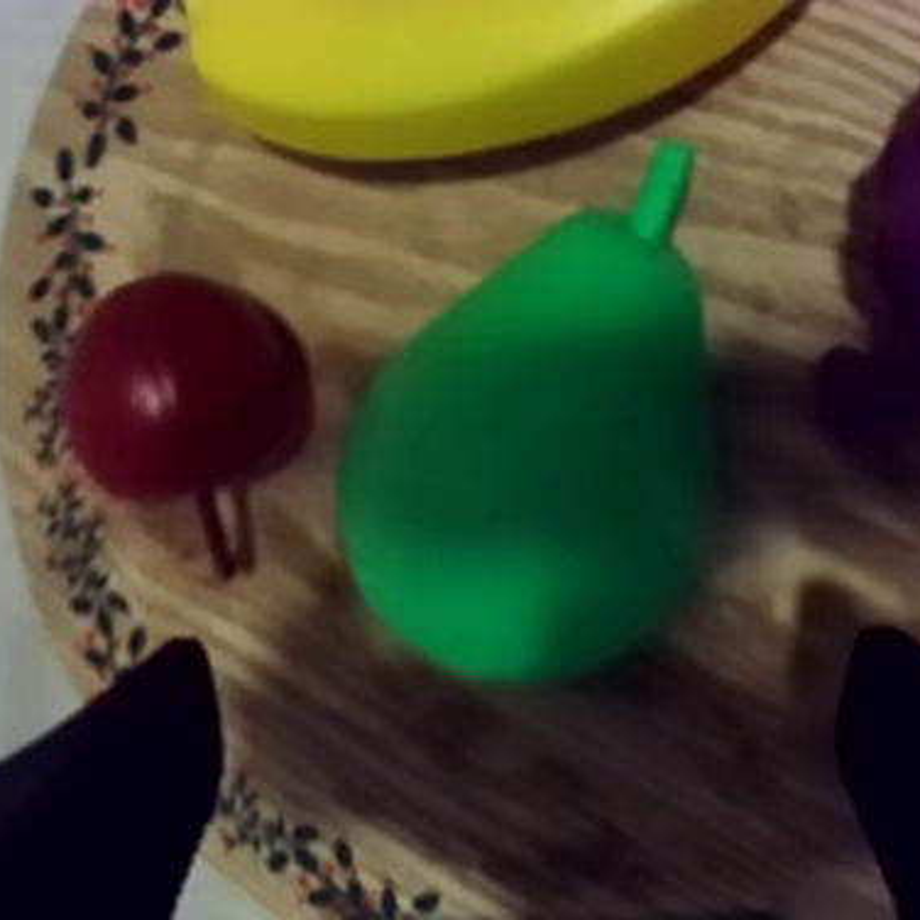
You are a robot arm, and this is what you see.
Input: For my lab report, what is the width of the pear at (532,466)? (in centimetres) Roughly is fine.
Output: 6 cm
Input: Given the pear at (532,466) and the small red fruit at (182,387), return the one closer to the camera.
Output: the pear
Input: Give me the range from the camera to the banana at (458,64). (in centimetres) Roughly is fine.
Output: 16 cm
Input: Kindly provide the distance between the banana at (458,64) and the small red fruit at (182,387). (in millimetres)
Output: 83 mm
